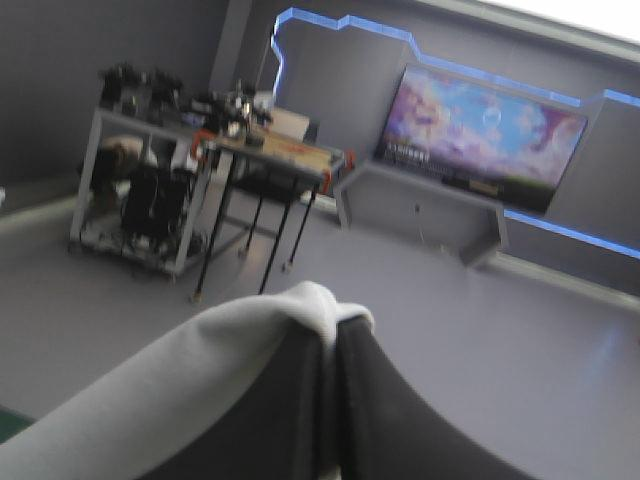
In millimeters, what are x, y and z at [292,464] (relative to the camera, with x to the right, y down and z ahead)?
(-3, 31, 62)

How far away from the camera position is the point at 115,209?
2.57 metres

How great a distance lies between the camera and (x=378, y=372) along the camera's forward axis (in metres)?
0.09

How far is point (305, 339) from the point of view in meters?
0.10

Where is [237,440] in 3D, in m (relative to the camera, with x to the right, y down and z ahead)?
(-0.011, 0.031, 0.068)

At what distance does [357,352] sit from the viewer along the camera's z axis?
0.314 ft

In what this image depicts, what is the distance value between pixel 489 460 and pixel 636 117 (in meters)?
3.82

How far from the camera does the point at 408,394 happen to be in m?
0.08

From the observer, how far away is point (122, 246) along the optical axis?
2489mm

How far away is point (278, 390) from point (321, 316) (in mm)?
30

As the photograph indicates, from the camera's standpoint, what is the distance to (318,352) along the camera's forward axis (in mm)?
99

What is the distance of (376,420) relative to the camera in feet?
0.24

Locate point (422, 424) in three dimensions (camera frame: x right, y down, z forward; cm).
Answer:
(1.5, 3.0, 7.2)

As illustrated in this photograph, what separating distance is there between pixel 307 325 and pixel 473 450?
0.163 feet

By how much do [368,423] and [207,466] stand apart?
24mm

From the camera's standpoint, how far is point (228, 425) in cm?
7.3
